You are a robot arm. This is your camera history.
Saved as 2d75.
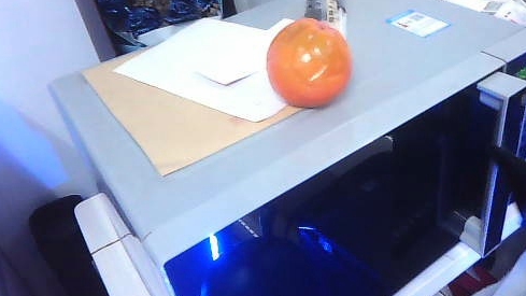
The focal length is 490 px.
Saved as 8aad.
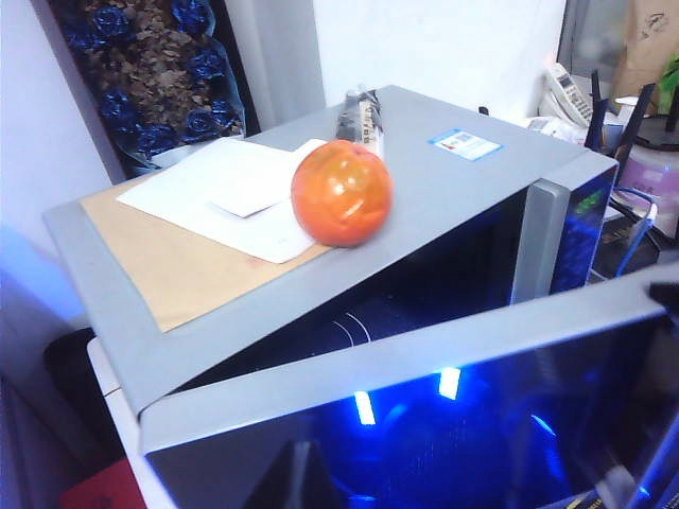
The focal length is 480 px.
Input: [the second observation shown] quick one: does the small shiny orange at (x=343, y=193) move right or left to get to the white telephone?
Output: right
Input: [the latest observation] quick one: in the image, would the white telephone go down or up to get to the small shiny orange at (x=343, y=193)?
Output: down
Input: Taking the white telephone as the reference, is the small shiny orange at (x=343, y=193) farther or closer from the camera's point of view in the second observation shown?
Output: closer
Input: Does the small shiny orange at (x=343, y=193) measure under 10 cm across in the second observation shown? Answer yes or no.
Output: Yes.
